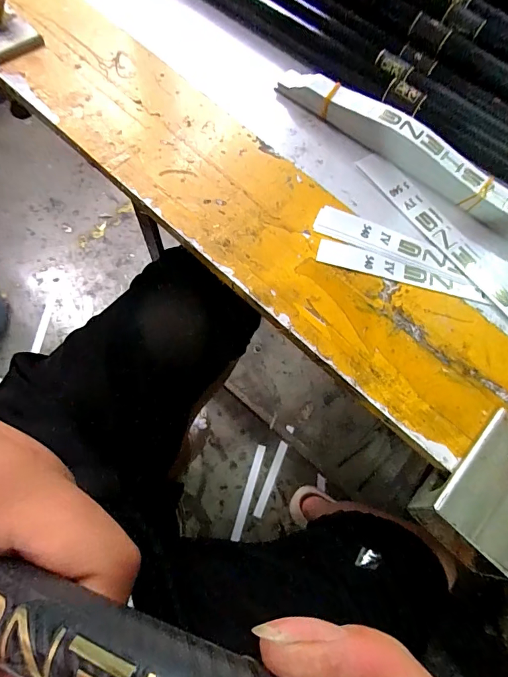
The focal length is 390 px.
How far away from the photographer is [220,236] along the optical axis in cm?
28.8

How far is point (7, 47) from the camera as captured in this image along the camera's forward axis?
33.5 cm

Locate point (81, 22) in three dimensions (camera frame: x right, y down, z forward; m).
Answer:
(-0.153, -0.280, 0.359)

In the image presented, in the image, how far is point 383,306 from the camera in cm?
27.6

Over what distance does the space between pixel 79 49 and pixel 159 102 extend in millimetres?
92

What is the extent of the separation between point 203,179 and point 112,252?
2.883ft

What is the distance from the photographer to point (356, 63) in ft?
1.118

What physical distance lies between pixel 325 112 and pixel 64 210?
101.9 cm

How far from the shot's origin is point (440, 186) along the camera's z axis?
30.6cm

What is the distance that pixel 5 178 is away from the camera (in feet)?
3.964

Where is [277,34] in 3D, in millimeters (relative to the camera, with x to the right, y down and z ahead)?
(22, -273, 361)

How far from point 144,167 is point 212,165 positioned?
0.053 metres

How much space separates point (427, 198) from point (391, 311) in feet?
0.353

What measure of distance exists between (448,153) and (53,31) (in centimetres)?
35.3

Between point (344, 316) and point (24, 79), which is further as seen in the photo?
point (24, 79)

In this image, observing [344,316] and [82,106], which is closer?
[344,316]

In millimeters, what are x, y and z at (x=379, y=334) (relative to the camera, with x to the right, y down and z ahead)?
(87, -2, 266)

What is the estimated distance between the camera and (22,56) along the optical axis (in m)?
0.336

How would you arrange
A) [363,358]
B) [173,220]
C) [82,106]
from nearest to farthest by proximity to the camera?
[363,358] < [173,220] < [82,106]

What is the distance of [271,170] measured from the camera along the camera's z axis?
12.30 inches

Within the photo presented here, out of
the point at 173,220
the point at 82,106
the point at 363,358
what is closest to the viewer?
the point at 363,358

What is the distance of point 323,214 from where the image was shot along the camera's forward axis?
29.9 cm

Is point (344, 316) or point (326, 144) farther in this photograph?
point (326, 144)
